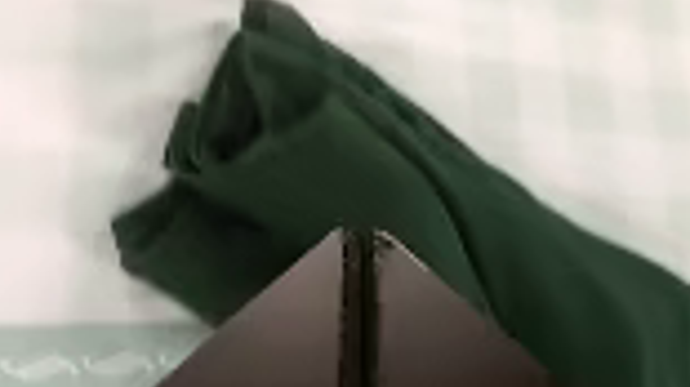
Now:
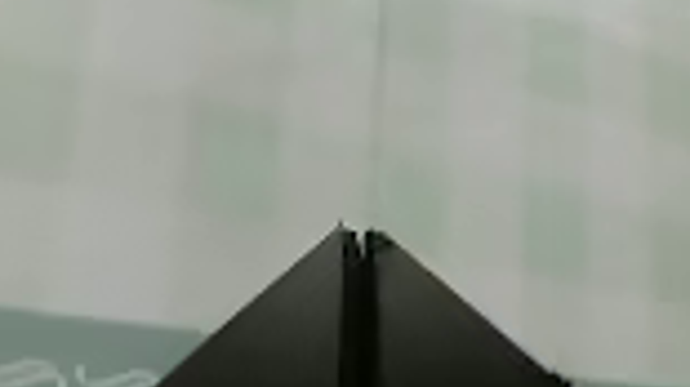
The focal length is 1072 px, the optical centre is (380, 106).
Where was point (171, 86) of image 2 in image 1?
[52, 131]
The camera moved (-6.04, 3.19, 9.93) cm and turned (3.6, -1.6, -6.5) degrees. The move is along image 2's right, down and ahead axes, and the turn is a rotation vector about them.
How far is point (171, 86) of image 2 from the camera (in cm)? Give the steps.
In image 1: (52, 131)
Lens distortion: small
Without the rotation = (52, 131) rotated by (-3.6, 1.6, 6.5) degrees = (79, 163)
Disparity in x = 79 − 171 = -92 px
Pixels from centre = 79 − 380 = -301 px
Depth = (focal length × move right − pixels from centre × move ahead) / disparity = (1072 × (-6.04) − (-301) × 9.93) / (-92) = (-6474.88 − (-2988.93)) / (-92) = -3485.95 / (-92) = 37.9 cm
